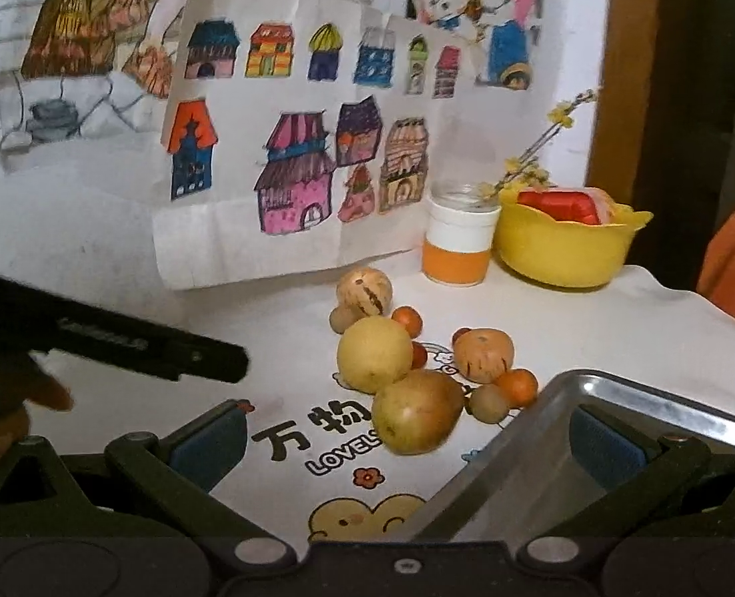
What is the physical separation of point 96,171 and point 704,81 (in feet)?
2.893

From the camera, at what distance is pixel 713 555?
0.148ft

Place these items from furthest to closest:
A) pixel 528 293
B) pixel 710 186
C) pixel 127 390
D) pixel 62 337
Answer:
pixel 710 186
pixel 528 293
pixel 127 390
pixel 62 337

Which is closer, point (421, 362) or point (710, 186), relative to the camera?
point (421, 362)

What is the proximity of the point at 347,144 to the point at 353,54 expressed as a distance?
84mm

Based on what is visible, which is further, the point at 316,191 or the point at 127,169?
the point at 316,191

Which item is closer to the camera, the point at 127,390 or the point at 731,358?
the point at 127,390

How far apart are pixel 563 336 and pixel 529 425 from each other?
0.175m

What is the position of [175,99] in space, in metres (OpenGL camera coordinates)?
(-0.149, 0.150, -0.341)

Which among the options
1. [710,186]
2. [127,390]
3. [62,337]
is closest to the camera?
[62,337]

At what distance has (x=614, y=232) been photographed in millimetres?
500

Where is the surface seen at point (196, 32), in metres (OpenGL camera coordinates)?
(-0.134, 0.201, -0.327)

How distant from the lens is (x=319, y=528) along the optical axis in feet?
0.808

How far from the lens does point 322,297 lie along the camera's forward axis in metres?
0.500

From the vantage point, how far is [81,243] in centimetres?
33.7

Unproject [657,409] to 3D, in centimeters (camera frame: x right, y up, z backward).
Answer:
(22.8, -9.1, -34.2)

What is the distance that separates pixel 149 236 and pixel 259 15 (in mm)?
198

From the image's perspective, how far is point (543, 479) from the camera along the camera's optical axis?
0.283 metres

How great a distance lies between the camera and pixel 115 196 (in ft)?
1.126

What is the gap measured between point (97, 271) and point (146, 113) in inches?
5.01

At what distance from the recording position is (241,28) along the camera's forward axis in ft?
1.136

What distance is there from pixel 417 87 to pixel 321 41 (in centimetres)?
13.8

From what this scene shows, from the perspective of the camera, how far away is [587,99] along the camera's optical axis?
0.495m
